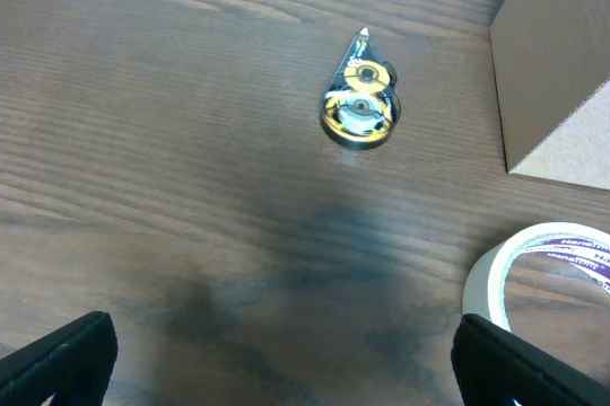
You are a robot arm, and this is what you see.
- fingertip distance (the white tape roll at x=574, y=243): 16.3 centimetres
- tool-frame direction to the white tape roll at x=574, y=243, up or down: down
